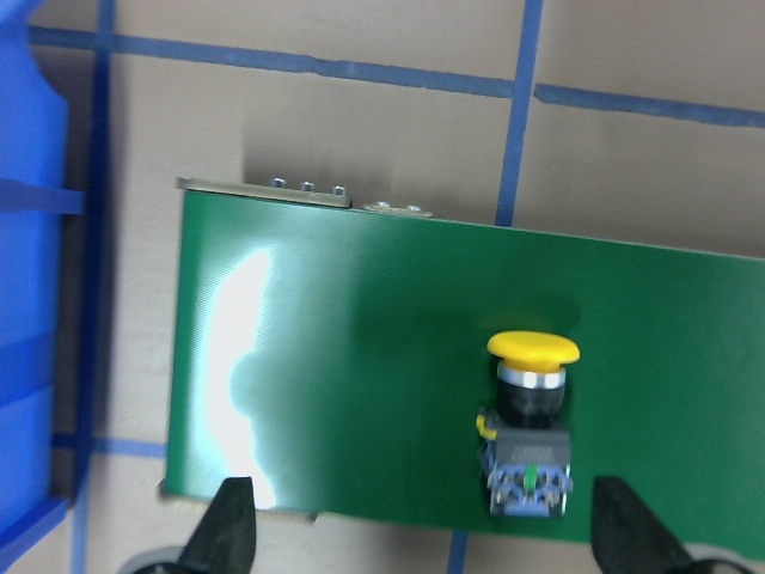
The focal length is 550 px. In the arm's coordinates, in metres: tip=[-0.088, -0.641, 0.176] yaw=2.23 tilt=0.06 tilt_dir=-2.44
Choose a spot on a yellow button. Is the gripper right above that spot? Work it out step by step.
Yellow button: at (534, 352)
Spot straight below the gripper: (413, 395)
Gap right in the image ≈ 0.055 m
Gap up in the image ≈ 0.022 m
Image right, in the arm's axes = (cos(yaw), sin(yaw)) = (cos(2.23), sin(2.23)) = (-0.612, 0.790)
Image up, in the arm's axes = (-sin(yaw), cos(yaw)) = (-0.790, -0.612)
Move = gap right · image right + gap up · image up = 0.055 · (-0.612, 0.790) + 0.022 · (-0.790, -0.612) = (-0.051, 0.030) m
Target = tip + move = (-0.088, -0.641) + (-0.051, 0.030) = (-0.139, -0.611) m
Length of the move = √((-0.051)² + 0.030²) = 0.059 m
Lined up (within 0.02 m)? 0.059 ≥ 0.02, so no
